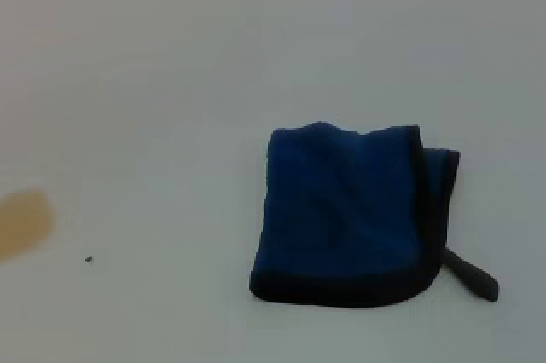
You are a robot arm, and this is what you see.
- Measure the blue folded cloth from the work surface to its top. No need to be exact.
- It stands 2 cm high.
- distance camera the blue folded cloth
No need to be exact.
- It's roughly 59 cm from the lens.
